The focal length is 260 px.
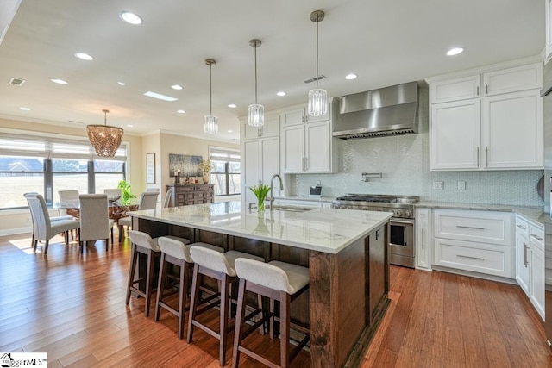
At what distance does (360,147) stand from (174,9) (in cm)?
339

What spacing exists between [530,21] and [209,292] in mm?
3731

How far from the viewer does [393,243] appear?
3695 millimetres

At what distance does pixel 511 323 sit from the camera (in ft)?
7.29

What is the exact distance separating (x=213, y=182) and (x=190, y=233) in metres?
6.35

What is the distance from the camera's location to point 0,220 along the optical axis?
5.47 m

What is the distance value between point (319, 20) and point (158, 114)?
4.29m

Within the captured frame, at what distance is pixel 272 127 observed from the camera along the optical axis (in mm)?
5113

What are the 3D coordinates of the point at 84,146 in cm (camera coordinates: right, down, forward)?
(-481, -95, 656)

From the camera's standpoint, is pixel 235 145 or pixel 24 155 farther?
pixel 235 145

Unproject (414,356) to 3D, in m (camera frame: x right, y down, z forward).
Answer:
(0.97, 1.21, 1.83)

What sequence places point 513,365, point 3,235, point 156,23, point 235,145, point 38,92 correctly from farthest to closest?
point 235,145
point 3,235
point 38,92
point 156,23
point 513,365

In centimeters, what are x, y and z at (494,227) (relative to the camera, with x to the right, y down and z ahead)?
(253, 50, 301)

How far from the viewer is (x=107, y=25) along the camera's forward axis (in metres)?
2.30

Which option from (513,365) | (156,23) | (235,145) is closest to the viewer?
(513,365)

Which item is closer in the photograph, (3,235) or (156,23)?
(156,23)

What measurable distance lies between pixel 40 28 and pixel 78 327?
2640 millimetres

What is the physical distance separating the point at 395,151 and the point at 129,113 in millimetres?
5134

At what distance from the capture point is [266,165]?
5215 mm

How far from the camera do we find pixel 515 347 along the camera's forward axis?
75.3 inches

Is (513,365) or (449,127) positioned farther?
(449,127)

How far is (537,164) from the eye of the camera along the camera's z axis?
9.73 feet

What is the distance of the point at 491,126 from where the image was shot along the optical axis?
10.5 ft
